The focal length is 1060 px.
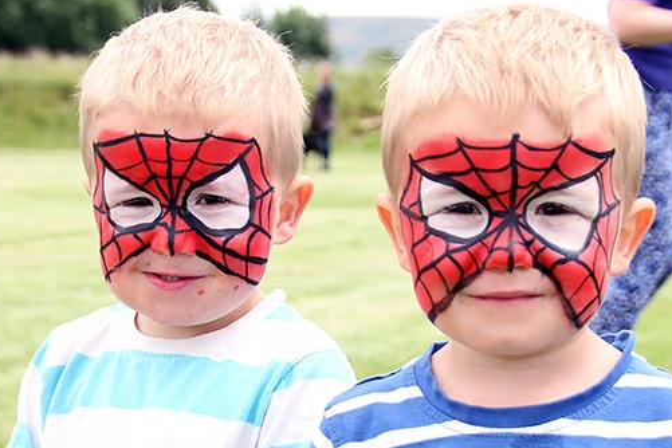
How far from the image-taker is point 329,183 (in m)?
16.6

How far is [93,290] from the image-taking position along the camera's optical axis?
7434mm

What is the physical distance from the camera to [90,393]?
7.66ft

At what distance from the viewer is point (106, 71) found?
7.55 ft

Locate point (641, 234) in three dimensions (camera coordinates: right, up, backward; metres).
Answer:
(0.54, -0.02, -1.86)

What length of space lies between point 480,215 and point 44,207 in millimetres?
11381

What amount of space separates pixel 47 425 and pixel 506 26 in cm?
135

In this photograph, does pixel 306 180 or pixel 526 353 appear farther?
pixel 306 180

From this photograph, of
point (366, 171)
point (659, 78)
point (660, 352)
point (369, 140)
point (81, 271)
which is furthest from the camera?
point (369, 140)

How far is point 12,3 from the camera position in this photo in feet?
167

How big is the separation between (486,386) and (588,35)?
2.03ft

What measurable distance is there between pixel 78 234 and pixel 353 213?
10.8 ft

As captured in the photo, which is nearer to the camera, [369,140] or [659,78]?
[659,78]

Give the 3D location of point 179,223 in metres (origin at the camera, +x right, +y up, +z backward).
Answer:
(-0.32, 0.00, -2.17)

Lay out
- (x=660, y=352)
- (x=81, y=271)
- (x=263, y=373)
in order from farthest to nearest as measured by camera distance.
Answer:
(x=81, y=271) → (x=660, y=352) → (x=263, y=373)

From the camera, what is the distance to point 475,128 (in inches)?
66.0

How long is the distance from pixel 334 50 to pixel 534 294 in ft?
213

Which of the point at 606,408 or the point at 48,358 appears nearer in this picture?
the point at 606,408

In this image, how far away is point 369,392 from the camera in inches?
71.7

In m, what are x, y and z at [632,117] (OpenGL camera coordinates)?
(0.49, 0.18, -1.74)

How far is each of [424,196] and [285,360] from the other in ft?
2.06

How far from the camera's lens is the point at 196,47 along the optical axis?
7.65ft

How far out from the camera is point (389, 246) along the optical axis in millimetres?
9902
